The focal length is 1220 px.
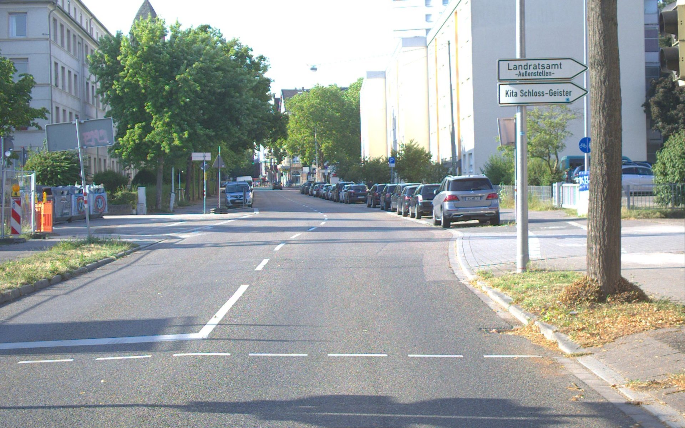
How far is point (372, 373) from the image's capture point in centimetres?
997

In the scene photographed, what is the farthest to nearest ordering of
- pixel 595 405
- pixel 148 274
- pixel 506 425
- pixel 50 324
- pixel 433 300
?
1. pixel 148 274
2. pixel 433 300
3. pixel 50 324
4. pixel 595 405
5. pixel 506 425

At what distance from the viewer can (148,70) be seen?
6798 cm

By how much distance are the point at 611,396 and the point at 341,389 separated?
2.00 metres

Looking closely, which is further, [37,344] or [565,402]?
[37,344]

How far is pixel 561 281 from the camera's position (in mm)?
16531

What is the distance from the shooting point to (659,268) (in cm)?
1855

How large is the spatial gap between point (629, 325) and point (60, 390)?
5493mm

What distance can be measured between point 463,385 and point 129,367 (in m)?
2.92

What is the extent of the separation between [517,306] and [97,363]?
6.07 meters

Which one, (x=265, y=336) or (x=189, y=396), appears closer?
(x=189, y=396)

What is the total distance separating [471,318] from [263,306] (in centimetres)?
276

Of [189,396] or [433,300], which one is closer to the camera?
[189,396]

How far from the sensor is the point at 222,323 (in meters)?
13.3

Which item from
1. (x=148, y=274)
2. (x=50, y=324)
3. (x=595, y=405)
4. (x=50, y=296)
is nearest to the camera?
(x=595, y=405)

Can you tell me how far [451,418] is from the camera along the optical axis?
8097 mm

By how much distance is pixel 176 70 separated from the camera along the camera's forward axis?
69131 mm

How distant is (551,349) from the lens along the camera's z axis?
37.7ft

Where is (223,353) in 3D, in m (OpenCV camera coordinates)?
(-1.05, 1.29, 11.00)

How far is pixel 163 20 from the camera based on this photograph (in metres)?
68.0

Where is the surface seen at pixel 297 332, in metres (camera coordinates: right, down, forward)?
(-0.44, 1.26, 12.60)

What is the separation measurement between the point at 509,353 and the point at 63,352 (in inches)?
164

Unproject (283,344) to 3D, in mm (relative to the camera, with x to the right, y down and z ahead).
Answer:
(-548, 1283, 11708)
